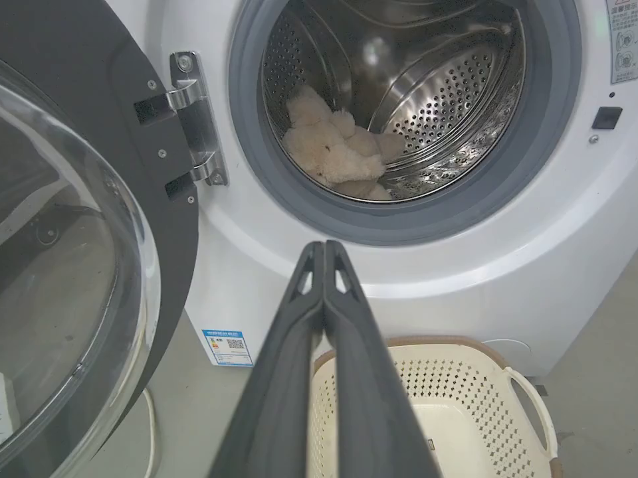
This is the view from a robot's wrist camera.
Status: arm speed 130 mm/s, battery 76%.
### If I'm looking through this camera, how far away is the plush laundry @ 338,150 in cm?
50.0 cm

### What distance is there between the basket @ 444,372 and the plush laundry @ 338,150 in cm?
39.5 cm

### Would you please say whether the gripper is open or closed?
Closed

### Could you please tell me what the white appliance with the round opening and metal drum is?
It is a front-loading washing machine.

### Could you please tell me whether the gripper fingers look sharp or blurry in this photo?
Somewhat blurry

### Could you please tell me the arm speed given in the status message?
130 mm/s

